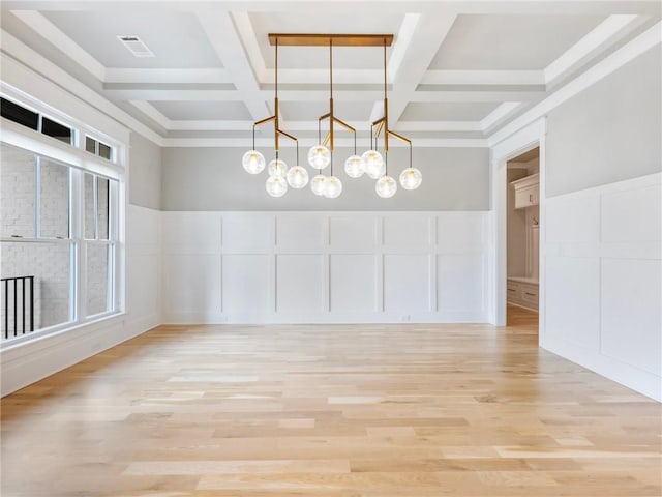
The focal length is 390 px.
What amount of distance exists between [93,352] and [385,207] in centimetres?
426

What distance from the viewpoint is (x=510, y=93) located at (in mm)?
4203

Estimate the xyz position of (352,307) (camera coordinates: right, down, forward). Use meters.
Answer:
(0.33, 0.90, 6.05)

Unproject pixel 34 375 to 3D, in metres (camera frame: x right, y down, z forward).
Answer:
(-2.55, 1.09, 3.38)

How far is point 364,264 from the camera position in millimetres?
6066

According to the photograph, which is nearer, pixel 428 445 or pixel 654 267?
pixel 428 445

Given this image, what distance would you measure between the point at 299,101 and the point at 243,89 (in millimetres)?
877

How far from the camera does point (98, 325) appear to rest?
4.37m

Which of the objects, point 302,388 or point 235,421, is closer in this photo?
point 235,421

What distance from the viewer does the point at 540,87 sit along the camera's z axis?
164 inches

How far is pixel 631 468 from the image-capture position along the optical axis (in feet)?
6.79

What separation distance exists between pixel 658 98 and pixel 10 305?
6.95m

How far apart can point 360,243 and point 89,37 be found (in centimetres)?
408

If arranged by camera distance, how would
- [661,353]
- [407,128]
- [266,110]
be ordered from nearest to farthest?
1. [661,353]
2. [266,110]
3. [407,128]

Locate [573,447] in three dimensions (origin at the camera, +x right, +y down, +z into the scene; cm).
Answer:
(140, 115, 226)

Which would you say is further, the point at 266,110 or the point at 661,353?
the point at 266,110

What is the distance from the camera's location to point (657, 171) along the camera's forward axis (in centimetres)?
304

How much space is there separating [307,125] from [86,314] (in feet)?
11.9

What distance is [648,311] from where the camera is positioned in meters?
3.12

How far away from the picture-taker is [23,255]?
4.71m

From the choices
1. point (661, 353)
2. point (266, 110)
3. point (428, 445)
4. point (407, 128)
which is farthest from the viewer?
point (407, 128)

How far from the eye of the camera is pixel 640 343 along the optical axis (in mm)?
3176

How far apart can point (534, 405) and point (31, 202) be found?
5365 mm
